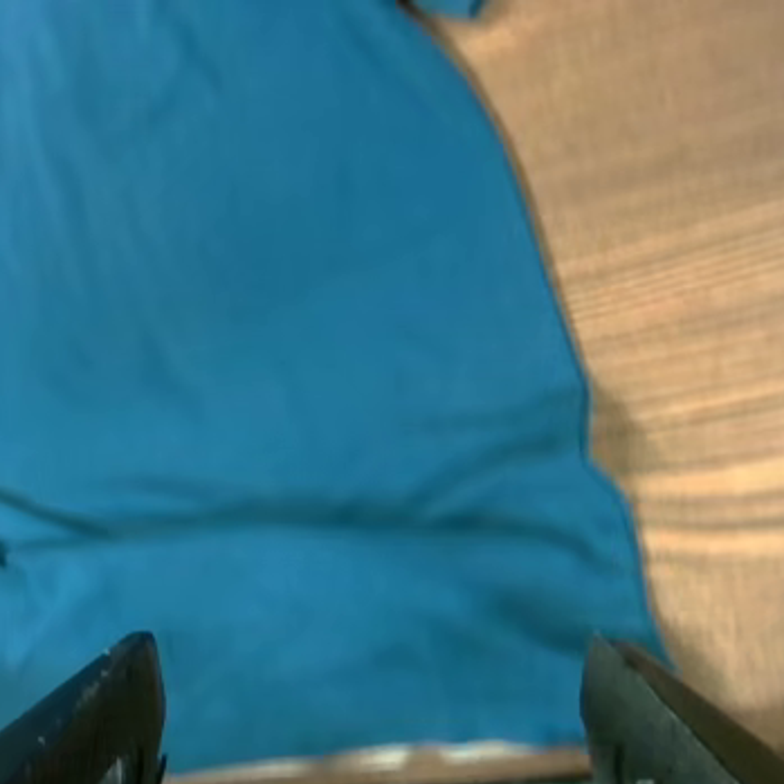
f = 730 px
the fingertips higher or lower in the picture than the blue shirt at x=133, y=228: Lower.
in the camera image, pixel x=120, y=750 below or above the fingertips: Below.
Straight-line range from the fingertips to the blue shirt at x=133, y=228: 0.413 m.
